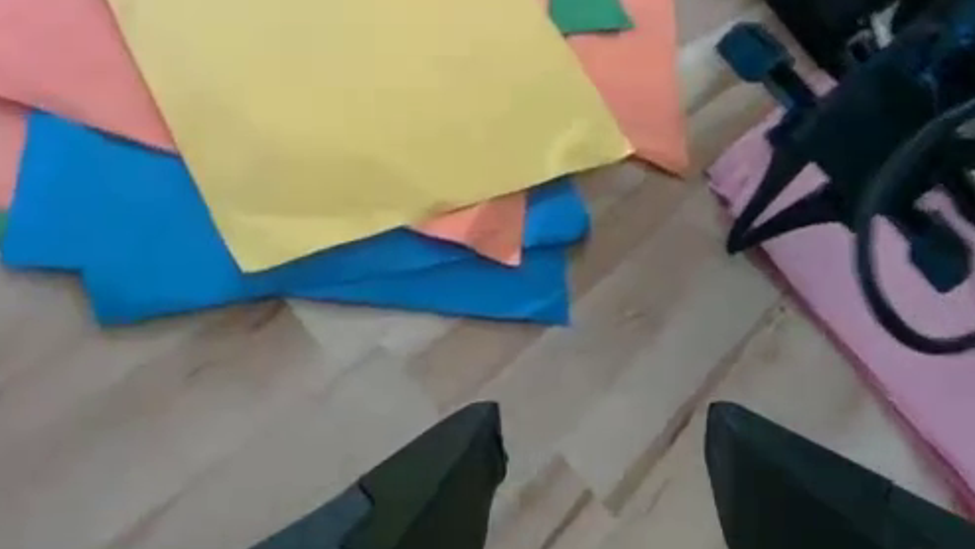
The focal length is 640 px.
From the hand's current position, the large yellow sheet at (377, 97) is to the left.
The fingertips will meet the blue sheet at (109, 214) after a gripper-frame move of 17.1 cm to the left, 1.2 cm up and 14.0 cm forward.
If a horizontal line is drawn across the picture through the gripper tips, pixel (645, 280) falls above it.
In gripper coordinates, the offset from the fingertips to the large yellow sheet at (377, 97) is 8.9 cm to the left, 5.2 cm up and 23.4 cm forward.
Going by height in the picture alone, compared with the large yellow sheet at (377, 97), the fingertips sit lower.
